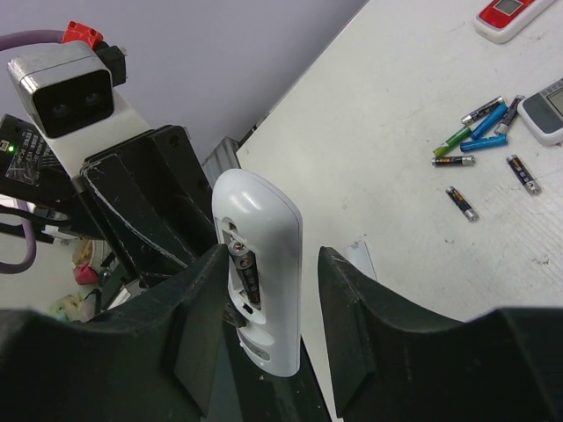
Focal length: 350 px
Operator: For the next grasp on the dark battery at (243, 257), shift left or shift right?
Robot: Left, judging by the image.
